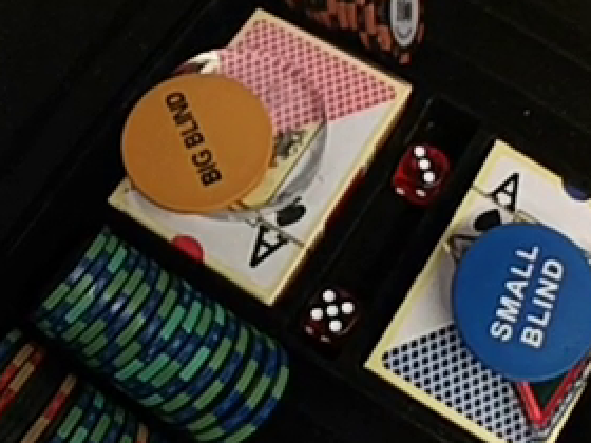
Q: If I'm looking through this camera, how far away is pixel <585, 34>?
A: 27.5 cm.
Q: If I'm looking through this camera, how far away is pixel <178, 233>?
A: 22.8 cm.
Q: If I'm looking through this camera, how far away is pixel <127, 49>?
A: 23.5 cm.
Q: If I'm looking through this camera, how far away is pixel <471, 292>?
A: 20.8 cm.
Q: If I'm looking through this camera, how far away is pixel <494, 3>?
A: 27.6 cm.
